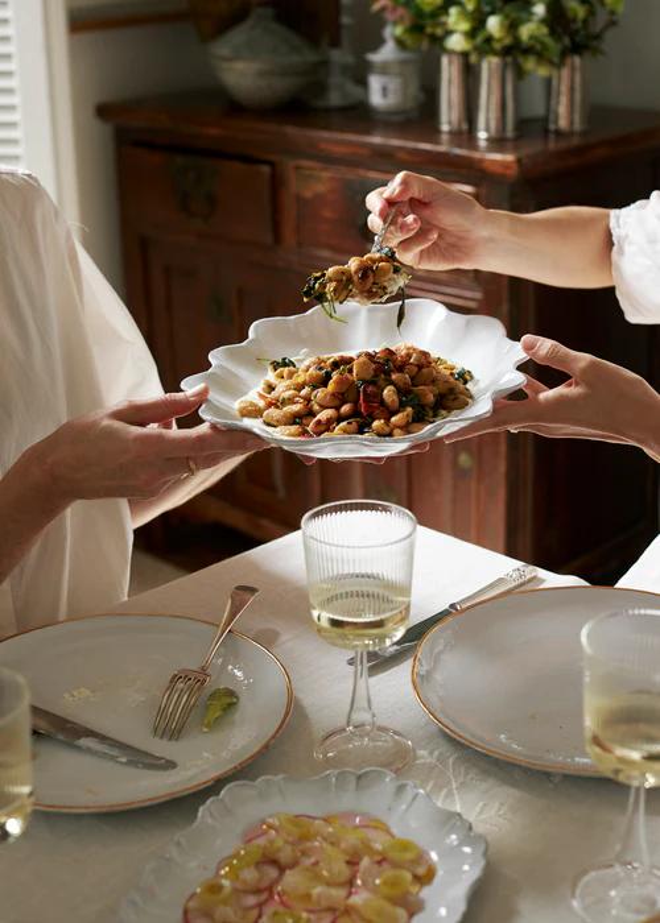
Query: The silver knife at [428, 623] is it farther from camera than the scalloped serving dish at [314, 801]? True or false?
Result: true
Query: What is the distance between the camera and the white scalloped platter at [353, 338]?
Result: 1.86 m
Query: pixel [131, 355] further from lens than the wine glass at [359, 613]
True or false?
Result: true
